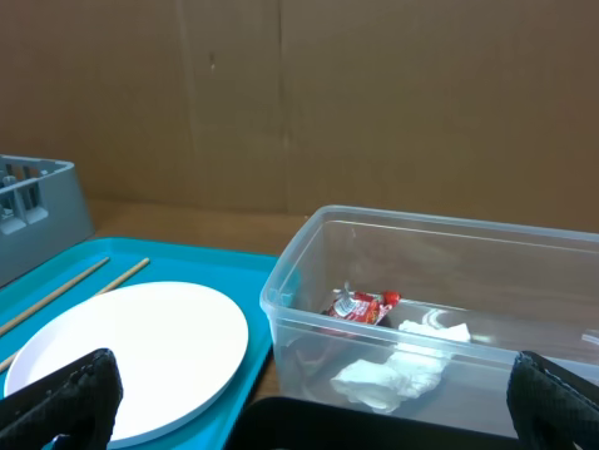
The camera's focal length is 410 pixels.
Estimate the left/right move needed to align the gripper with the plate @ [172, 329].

Left 0.132 m.

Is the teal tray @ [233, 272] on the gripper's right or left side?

Left.

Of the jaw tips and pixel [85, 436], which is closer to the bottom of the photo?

Pixel [85, 436].

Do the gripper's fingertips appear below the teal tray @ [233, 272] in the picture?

Yes.

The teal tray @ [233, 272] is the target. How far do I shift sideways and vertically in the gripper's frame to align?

Left 0.095 m, down 0.182 m.

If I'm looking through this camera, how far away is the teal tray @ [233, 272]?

About 0.480 m.

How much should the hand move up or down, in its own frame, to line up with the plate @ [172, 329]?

Down 0.176 m.

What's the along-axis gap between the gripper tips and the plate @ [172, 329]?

About 0.230 m.

